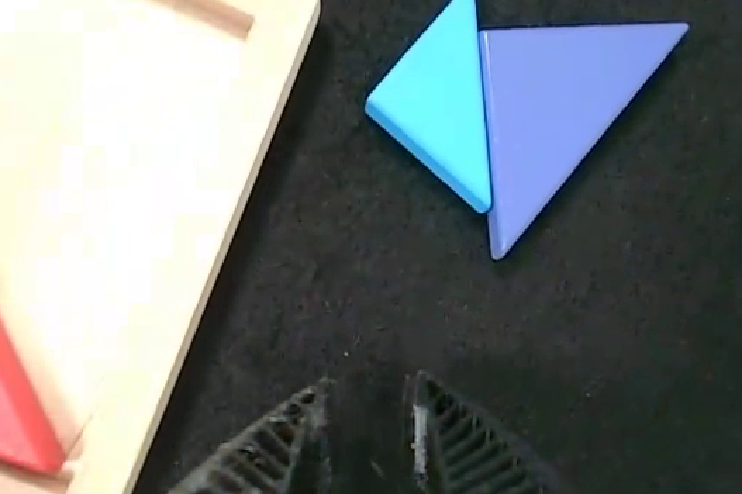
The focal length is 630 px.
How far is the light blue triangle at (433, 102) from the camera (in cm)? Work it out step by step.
Physical size ≈ 2.6 cm
Endpoints: (365, 108), (482, 99)
Size in the image = sqrt((482 - 365)^2 + (108 - 99)^2) = 117 px
Depth = focal length * physical size / size in the image = 630 * 2.6 / 117 = 14.0 cm
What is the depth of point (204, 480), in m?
0.104
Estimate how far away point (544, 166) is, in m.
0.141
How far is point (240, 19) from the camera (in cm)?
14.0
